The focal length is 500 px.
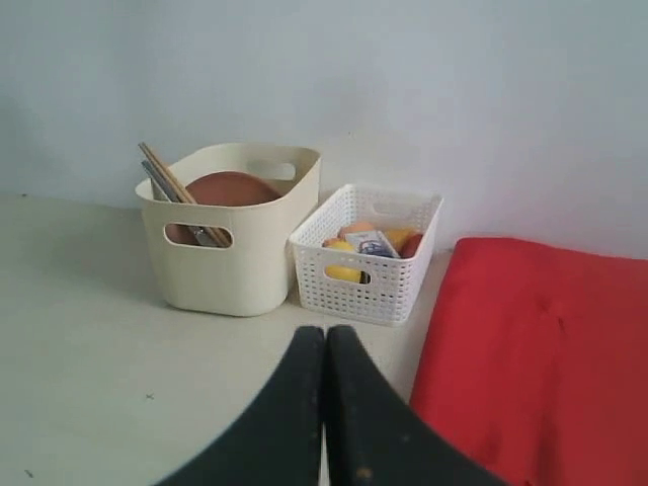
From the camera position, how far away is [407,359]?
0.501 meters

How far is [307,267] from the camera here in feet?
1.836

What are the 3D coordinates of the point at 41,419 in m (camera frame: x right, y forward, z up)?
(-0.243, 0.435, -0.169)

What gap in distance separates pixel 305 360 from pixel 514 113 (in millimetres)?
590

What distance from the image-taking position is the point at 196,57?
72.5 centimetres

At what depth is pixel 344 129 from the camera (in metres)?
0.696

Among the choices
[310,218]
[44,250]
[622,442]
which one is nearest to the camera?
[622,442]

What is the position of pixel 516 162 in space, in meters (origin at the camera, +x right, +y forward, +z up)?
(0.248, 0.637, 0.078)

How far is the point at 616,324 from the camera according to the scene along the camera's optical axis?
1.758 ft

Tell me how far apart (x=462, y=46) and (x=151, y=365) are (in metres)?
0.497

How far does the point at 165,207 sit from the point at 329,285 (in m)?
0.196

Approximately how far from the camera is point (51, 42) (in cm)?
80.2

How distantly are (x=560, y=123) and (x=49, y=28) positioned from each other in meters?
0.761

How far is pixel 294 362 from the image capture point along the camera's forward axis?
0.096 m

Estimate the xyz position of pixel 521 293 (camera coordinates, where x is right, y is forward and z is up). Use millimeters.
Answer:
(234, 586, -81)

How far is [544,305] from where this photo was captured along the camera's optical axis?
564 mm

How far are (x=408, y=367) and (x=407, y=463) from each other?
0.446 metres

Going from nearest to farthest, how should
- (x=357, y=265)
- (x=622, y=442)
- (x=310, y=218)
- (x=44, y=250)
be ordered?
(x=622, y=442), (x=357, y=265), (x=310, y=218), (x=44, y=250)

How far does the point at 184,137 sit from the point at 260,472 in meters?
0.779

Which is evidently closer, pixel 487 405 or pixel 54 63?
pixel 487 405

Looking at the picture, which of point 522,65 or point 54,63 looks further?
point 54,63

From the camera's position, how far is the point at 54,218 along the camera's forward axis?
856 millimetres

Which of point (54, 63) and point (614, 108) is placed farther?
point (54, 63)

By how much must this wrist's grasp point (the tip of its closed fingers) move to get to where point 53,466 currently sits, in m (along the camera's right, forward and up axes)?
(-0.207, 0.265, -0.152)

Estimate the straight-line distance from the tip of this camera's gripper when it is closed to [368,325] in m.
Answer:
0.445

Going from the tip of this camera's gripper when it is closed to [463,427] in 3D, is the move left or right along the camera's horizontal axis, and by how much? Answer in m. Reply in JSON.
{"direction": "right", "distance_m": 0.113}

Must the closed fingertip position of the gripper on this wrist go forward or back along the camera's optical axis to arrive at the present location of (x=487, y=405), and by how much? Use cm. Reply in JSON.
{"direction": "forward", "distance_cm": 30.9}
